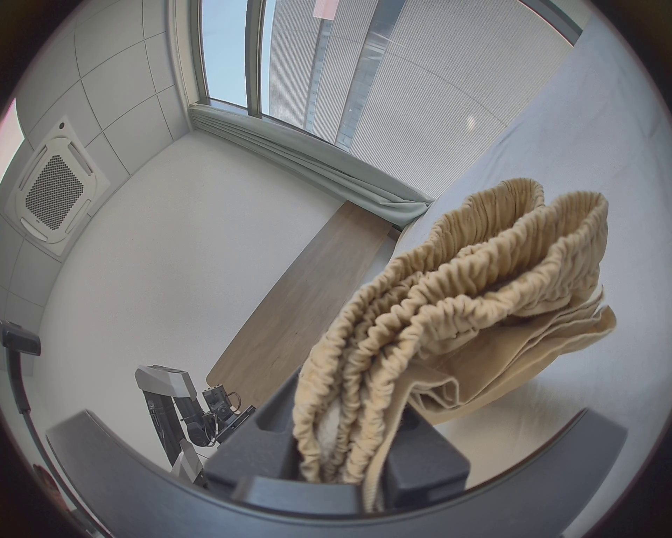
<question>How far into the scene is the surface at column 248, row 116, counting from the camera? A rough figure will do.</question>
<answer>around 1.08 meters</answer>
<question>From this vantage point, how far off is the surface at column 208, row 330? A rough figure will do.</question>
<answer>around 0.86 meters</answer>
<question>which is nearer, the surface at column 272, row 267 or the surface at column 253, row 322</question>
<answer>the surface at column 253, row 322</answer>
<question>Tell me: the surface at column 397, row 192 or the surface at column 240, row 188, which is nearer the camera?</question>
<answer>the surface at column 397, row 192</answer>
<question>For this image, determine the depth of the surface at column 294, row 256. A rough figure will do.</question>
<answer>around 1.11 meters</answer>
